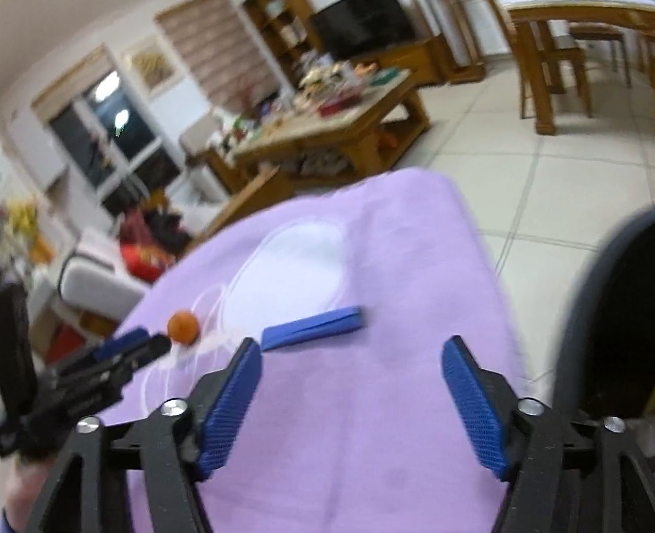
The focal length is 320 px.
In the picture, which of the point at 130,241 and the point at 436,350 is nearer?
the point at 436,350

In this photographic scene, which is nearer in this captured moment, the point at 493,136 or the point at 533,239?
the point at 533,239

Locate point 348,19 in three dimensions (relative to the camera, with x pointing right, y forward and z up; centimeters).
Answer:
(19.3, 290.3, 286.6)

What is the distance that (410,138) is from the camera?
2055mm

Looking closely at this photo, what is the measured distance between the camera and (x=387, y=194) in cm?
33.8

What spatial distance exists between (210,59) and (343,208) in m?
4.41

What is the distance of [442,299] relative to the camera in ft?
0.70

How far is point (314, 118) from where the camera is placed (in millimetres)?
2013

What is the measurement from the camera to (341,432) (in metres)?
0.19

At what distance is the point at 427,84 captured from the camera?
2.90 m

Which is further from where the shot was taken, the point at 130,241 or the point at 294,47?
the point at 294,47

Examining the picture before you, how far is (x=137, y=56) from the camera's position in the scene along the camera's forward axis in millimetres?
2810

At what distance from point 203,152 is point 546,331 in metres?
3.35

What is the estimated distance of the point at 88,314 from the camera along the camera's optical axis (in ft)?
2.94

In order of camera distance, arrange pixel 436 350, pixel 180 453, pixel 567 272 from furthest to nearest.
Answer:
pixel 567 272 > pixel 436 350 > pixel 180 453

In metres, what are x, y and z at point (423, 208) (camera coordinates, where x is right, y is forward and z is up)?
(0.092, 0.295, 0.055)

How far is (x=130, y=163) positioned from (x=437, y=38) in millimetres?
3697

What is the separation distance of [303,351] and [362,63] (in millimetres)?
3753

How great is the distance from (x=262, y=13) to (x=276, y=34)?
41.7 centimetres

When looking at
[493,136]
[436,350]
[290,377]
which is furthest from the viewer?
[493,136]

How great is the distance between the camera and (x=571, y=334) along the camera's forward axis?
139 millimetres

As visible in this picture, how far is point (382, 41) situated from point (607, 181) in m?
2.90

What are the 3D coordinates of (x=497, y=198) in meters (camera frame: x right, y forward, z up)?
(0.823, 1.379, 0.332)
